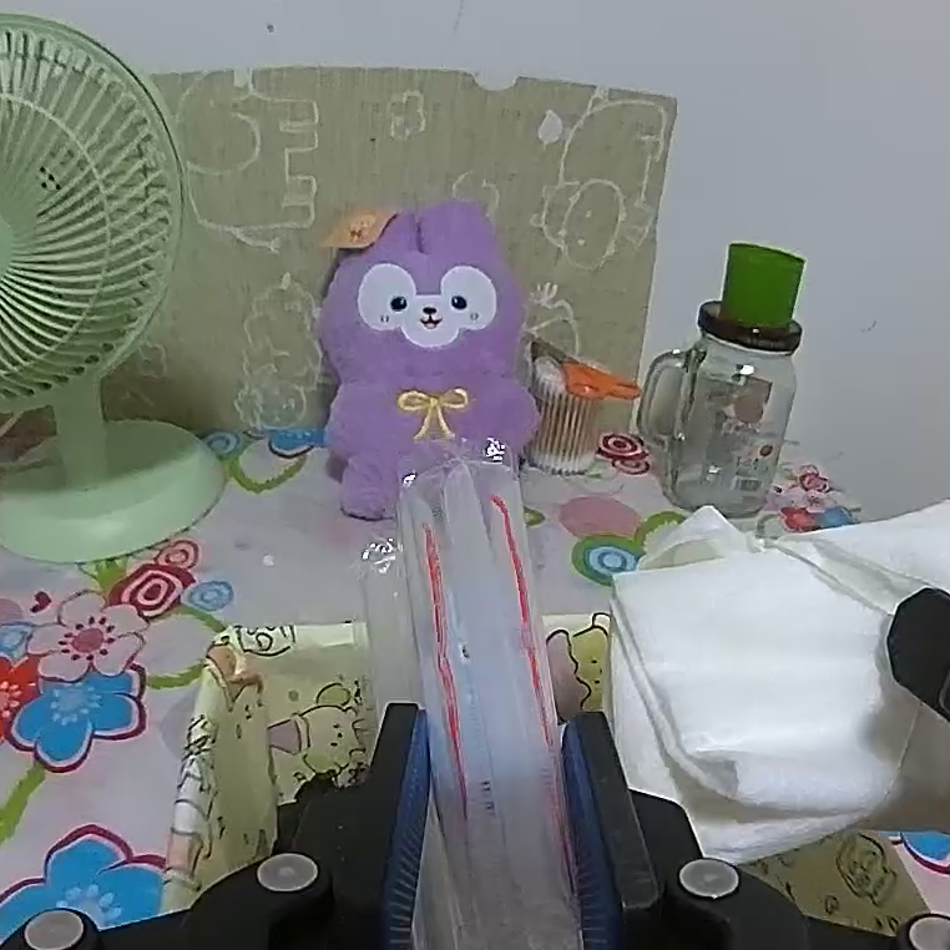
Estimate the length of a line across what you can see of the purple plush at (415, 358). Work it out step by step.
True size ≈ 12.3 cm
Opposite edges: (334, 368), (517, 346)
Size in pixels = sqrt((517 - 334)^2 + (368 - 346)^2) = 184 px
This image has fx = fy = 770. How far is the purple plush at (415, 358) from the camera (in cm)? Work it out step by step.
Depth = focal length * true size / size in pixels = 770 * 12.3 / 184 = 51.5 cm
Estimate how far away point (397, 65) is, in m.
0.48
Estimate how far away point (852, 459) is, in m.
0.71
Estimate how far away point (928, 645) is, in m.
0.12
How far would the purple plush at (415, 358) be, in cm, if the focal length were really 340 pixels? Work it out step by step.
Depth = focal length * true size / size in pixels = 340 * 12.3 / 184 = 22.7 cm
